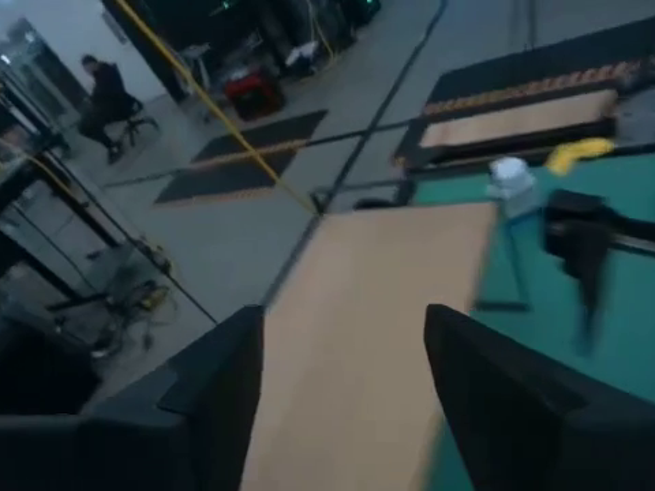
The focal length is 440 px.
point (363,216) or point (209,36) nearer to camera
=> point (363,216)
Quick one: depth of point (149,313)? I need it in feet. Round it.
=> 9 feet
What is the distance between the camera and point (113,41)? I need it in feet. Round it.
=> 16 feet
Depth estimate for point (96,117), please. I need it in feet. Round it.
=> 16 feet
